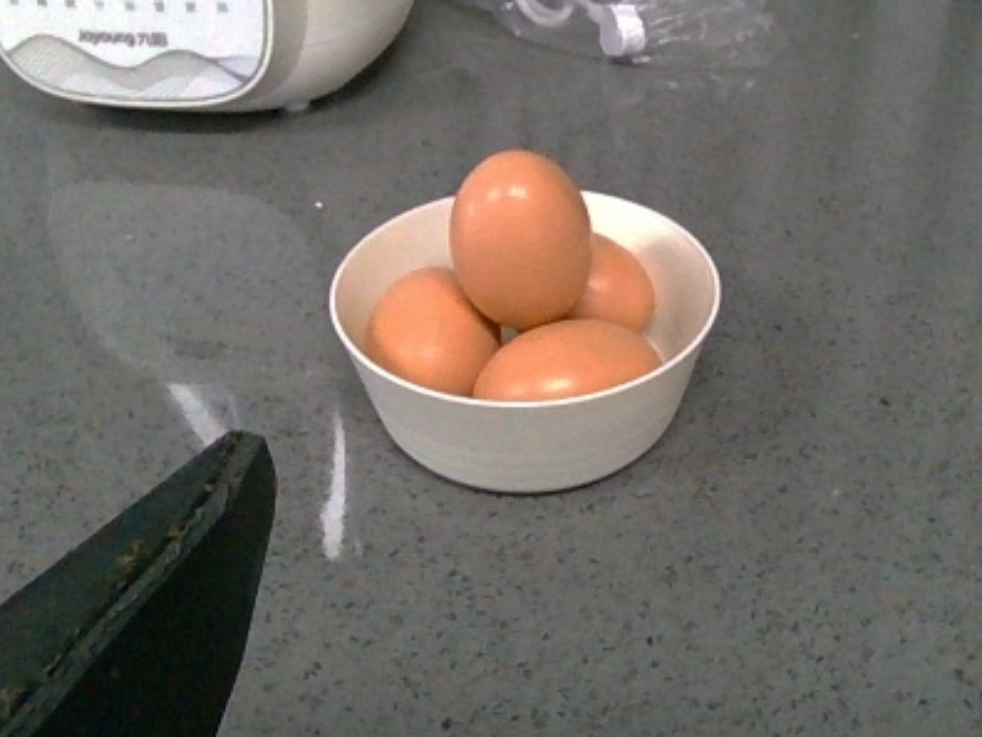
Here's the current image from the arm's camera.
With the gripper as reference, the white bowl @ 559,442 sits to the left.
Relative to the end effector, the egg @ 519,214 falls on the left.
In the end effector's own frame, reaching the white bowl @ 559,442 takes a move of 1.3 cm left, 11.1 cm down and 12.7 cm forward.
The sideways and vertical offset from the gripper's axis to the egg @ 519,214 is 2.4 cm left and 6.4 cm down.
